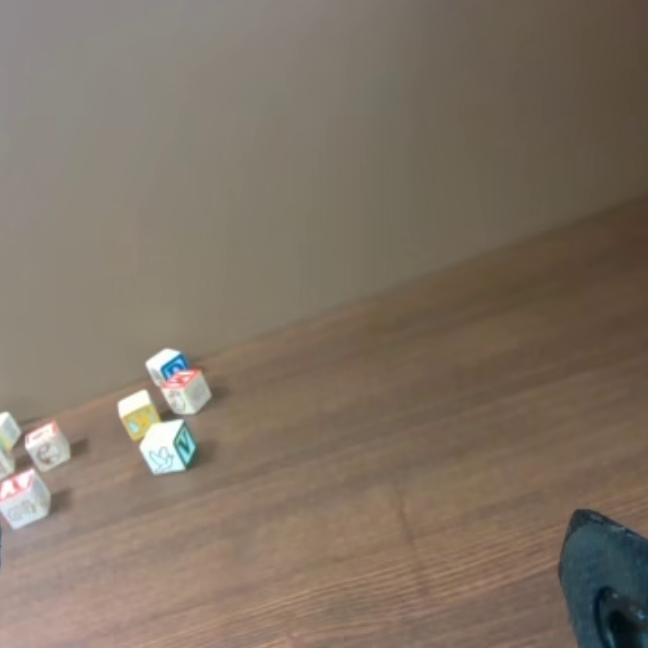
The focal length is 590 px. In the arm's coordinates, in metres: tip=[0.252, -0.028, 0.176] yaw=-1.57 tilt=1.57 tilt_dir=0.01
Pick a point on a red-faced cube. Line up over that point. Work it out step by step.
Red-faced cube: pixel (184, 387)
Going straight down, the gripper lands: below the image
Error right in the image ≈ -0.153 m
Error up in the image ≈ 0.384 m
Image right, in the arm's axes = (cos(yaw), sin(yaw)) = (cos(-1.57), sin(-1.57)) = (0.001, -1.000)
Image up, in the arm's axes = (-sin(yaw), cos(yaw)) = (1.000, 0.001)
Move = error right × image right + error up × image up = -0.153 × (0.001, -1.000) + 0.384 × (1.000, 0.001) = (0.384, 0.153) m
Goal = tip + move = (0.252, -0.028) + (0.384, 0.153) = (0.636, 0.125) m
Length of the move = √(0.384² + 0.153²) = 0.413 m
Already lined up (within 0.02 m)? 0.413 ≥ 0.02, so no
